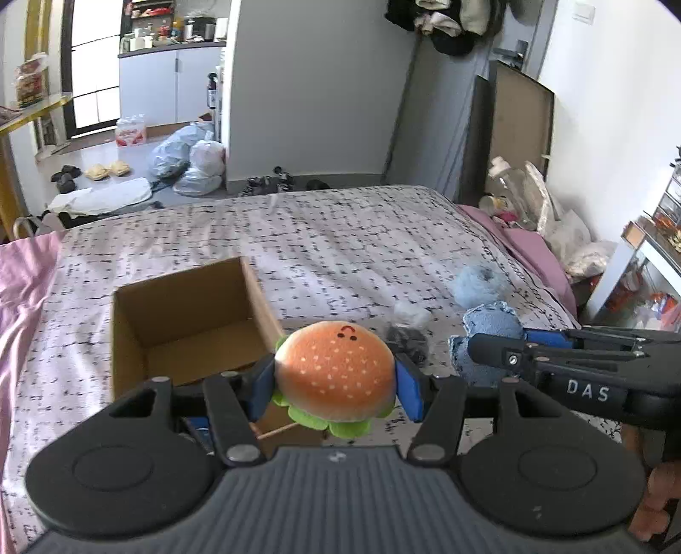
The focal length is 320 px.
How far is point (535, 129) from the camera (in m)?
0.842
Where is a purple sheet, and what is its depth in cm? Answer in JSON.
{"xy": [526, 247], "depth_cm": 66.6}
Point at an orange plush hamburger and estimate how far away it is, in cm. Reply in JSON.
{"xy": [334, 373], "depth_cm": 12.7}
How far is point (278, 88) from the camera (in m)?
1.280
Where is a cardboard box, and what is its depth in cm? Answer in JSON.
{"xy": [195, 324], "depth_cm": 35.4}
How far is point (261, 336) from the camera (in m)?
0.369
